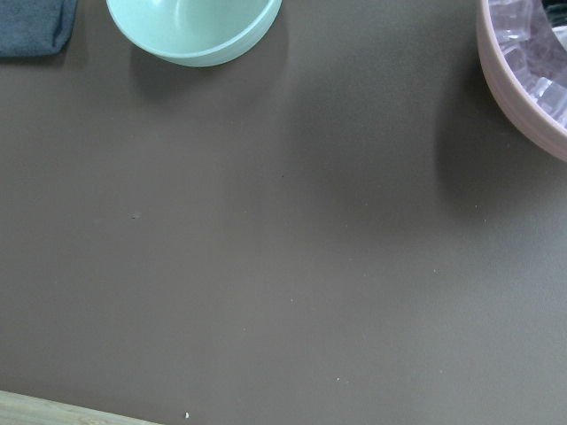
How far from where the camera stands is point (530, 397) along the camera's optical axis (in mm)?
268

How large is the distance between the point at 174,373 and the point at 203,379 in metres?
0.023

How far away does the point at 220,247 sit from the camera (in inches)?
12.50

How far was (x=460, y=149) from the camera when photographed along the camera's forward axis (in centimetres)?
29.2

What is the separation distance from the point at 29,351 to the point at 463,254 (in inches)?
13.78

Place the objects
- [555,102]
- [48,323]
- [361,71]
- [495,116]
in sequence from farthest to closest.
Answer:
1. [48,323]
2. [361,71]
3. [495,116]
4. [555,102]

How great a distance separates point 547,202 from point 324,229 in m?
0.152

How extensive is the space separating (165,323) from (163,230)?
73mm

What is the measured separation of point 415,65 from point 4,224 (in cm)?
36.4

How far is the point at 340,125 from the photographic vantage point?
1.017ft

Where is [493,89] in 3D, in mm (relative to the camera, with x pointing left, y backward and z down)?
(-119, -232, -69)

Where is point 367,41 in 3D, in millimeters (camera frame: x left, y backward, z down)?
(-63, -313, -130)

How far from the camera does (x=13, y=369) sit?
338 mm

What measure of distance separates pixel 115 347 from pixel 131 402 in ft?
0.143

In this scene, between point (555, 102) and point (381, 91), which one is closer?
point (555, 102)

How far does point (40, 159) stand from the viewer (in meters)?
0.355

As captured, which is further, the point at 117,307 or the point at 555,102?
the point at 117,307

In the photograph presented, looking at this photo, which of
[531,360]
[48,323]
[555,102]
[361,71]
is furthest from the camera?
[48,323]

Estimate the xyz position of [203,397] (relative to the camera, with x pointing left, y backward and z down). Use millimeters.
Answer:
(61, -307, 140)

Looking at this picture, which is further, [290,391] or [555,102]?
[290,391]

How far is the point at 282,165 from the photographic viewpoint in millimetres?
315

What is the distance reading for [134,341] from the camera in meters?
0.322

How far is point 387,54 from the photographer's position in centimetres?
30.9
